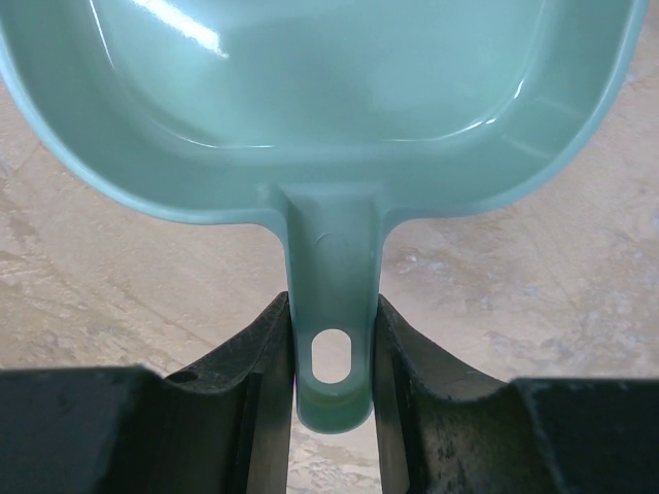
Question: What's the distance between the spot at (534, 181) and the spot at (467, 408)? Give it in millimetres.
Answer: approximately 75 millimetres

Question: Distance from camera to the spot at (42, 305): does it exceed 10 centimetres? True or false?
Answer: true

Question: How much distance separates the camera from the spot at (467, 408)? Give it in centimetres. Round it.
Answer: approximately 4 centimetres

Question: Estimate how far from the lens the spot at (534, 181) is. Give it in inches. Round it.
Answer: approximately 4 inches

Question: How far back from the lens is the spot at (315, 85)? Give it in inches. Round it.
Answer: approximately 4 inches

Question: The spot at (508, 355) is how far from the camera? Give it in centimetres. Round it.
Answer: approximately 24 centimetres

